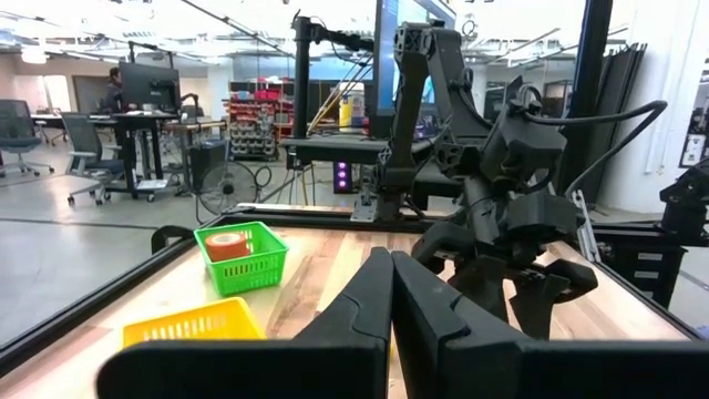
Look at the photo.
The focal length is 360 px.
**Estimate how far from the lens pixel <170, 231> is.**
It's 64.4 cm away.

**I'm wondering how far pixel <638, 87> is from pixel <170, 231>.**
397.1 cm

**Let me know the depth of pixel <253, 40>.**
About 412.2 cm.

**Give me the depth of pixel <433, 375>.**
Around 6.4 cm.

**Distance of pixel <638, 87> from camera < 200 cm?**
nope

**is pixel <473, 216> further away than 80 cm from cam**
nope

